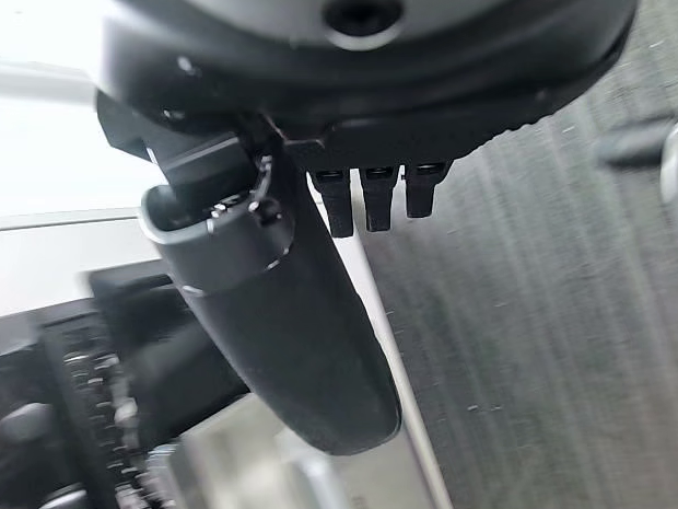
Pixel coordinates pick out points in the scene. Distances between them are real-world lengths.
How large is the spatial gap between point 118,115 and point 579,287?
696mm

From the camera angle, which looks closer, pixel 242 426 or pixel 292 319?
pixel 292 319

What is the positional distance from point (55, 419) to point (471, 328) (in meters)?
0.694

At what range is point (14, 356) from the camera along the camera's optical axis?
1.147 ft

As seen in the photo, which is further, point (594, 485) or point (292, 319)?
point (594, 485)

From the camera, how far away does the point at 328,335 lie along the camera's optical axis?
0.237 feet

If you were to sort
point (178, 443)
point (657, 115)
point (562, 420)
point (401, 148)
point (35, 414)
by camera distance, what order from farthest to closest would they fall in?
point (562, 420) → point (657, 115) → point (35, 414) → point (178, 443) → point (401, 148)

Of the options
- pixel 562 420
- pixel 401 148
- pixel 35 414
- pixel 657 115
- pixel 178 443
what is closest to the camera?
pixel 401 148

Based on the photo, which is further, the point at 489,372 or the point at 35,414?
the point at 489,372

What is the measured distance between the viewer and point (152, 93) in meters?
0.048

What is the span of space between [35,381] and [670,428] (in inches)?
35.75

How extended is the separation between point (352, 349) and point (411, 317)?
0.748 metres

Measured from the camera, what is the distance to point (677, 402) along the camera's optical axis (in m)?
0.510

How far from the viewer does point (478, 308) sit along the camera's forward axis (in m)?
0.689

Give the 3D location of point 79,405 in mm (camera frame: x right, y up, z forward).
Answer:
(-300, -175, 374)

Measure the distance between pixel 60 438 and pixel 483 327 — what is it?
698 mm

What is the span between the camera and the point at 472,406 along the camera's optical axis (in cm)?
72.8

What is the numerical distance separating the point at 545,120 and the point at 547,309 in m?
0.336

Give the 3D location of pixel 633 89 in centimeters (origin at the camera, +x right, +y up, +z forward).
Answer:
(44.6, 25.0, 49.7)

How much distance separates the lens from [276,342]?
2.77 inches

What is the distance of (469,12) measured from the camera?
4.1cm

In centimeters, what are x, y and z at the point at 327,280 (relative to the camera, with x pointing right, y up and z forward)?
(-0.3, -0.6, 6.9)

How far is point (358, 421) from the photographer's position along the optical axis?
0.091m
